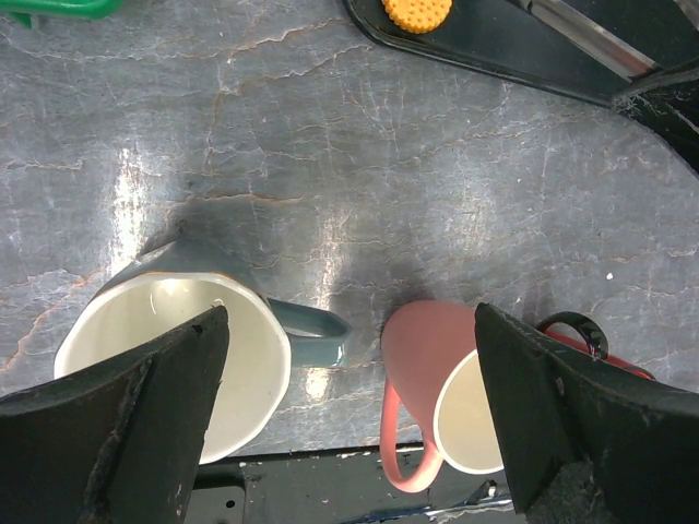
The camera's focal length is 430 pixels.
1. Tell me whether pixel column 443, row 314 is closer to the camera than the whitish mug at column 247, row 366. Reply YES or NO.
NO
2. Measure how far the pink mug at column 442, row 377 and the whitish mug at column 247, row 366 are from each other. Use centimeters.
9.8 centimeters
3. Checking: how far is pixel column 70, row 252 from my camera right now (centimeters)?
24.0 centimeters
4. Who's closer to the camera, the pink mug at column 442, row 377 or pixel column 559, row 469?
Pixel column 559, row 469
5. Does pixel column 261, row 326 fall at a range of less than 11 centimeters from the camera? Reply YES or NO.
NO
